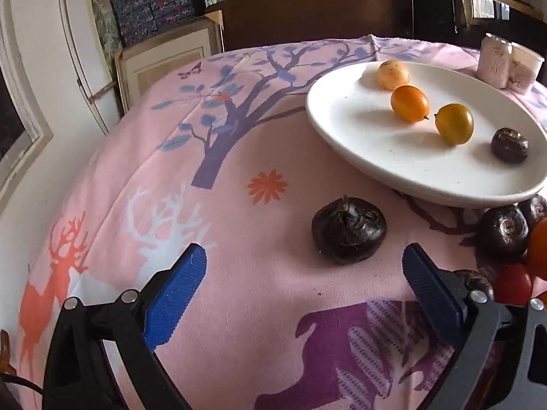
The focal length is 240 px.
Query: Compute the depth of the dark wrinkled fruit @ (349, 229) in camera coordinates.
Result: It's 12.6 cm away.
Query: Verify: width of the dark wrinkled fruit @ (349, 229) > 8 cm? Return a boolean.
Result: false
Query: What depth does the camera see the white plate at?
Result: 24.5 cm, roughly.
